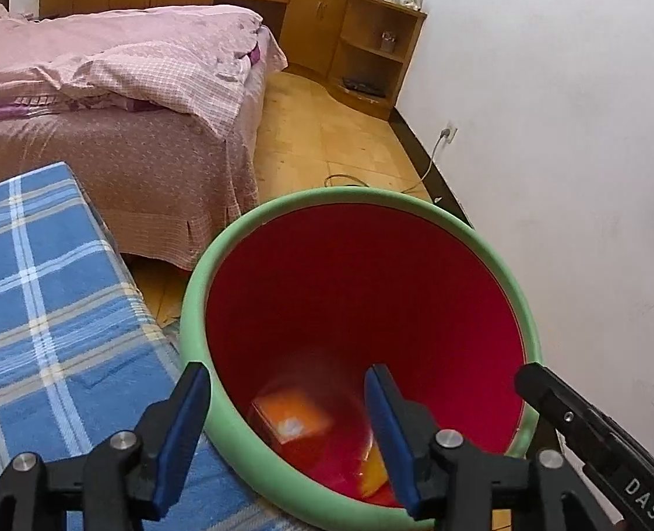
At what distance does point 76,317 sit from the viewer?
0.566 ft

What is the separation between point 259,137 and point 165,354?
5.282 ft

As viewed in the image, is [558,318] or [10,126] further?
[558,318]

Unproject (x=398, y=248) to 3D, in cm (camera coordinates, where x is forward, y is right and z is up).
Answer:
(30.8, 6.3, 1.5)

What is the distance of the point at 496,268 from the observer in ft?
0.873

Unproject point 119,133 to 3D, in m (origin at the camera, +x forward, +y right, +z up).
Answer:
(0.581, -0.397, 0.265)

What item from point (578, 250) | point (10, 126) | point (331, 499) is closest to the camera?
point (331, 499)

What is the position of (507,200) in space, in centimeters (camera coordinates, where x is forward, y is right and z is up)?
(110.2, 62.1, 22.2)

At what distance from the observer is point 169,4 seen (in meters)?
2.088

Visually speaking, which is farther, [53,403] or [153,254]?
[153,254]

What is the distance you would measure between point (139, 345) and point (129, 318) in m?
0.020

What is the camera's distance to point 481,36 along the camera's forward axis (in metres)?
1.232

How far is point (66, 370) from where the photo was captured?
0.486 feet

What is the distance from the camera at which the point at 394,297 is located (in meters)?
0.337

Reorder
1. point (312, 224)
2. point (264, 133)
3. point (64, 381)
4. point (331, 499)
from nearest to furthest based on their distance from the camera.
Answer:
point (331, 499)
point (64, 381)
point (312, 224)
point (264, 133)

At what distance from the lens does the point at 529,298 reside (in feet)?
3.132

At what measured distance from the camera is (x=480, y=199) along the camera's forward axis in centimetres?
126.4

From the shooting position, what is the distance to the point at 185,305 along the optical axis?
0.174m

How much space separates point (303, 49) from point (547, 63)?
208.6 cm

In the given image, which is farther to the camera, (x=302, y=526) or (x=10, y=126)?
(x=10, y=126)

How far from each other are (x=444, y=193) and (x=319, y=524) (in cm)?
154.8

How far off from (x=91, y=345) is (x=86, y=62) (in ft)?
2.239

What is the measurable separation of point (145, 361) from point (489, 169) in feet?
4.371
